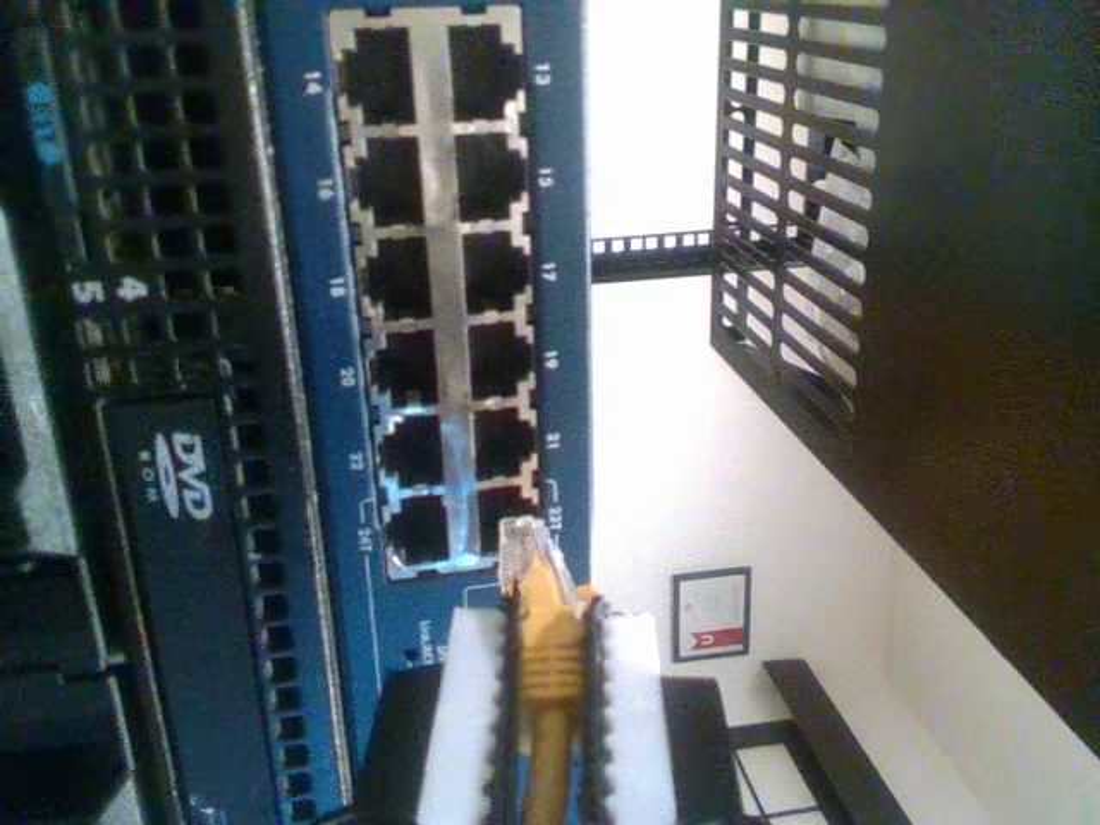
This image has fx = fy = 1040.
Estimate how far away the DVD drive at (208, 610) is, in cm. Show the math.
Actual span ≈ 1.4 cm
Endpoints: (145, 621), (245, 605)
Span in pixels = √((245 - 145)² + (621 - 605)²) = 101 px
Depth = focal length × actual span / span in pixels = 1040 × 1.4 / 101 = 14.4 cm
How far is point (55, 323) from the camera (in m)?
0.136
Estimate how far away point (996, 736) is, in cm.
304.2
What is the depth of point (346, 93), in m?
0.143
